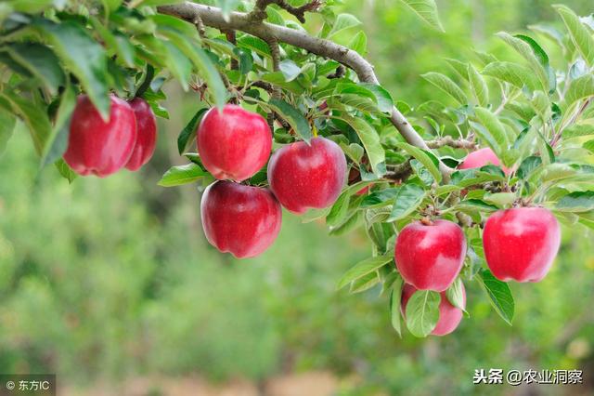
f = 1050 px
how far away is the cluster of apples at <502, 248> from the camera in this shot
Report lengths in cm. 114.2 cm
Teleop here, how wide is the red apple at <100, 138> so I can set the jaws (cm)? 8.0 cm
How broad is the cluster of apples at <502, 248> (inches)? 7.2 in
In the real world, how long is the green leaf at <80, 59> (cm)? 9.5 cm
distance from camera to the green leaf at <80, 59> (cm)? 87.3 cm
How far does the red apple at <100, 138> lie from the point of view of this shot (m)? 0.987 m
